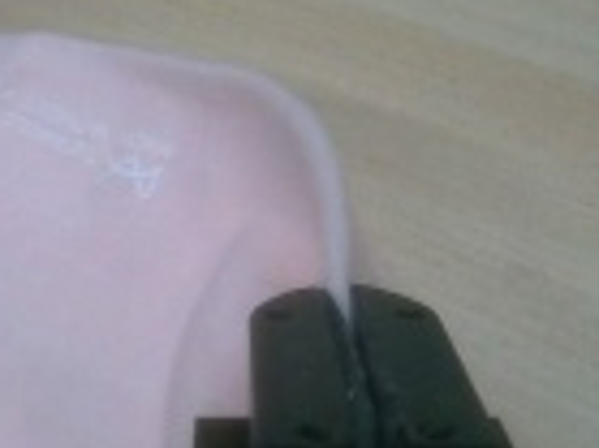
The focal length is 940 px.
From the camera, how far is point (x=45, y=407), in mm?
130 millimeters
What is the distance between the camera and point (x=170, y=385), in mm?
124 millimeters
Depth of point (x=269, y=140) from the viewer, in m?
0.150 meters
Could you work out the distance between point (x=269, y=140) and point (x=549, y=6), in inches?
2.0 inches
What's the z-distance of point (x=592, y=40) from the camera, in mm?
154 millimeters
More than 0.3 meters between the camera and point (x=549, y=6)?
no
